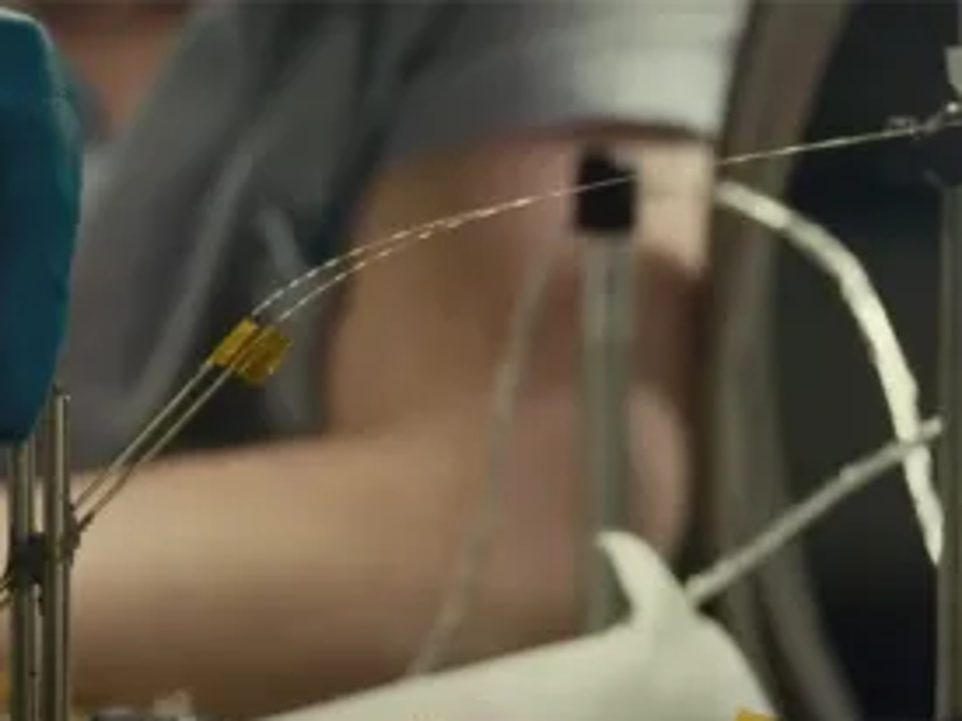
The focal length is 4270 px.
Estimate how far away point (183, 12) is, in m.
1.255
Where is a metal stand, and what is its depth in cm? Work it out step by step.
Position in the image: (606, 369)
Endpoints: (603, 628), (606, 155)
Size in the image = √((606 − 603)² + (628 − 155)²) = 473 px
Physical size ≈ 13.9 cm
Distance = focal length × physical size / size in the image = 4270 × 13.9 / 473 = 125.5 cm
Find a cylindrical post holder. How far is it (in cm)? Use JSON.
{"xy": [57, 572], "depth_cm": 107.4}
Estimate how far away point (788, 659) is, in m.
1.253
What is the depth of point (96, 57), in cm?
124.7
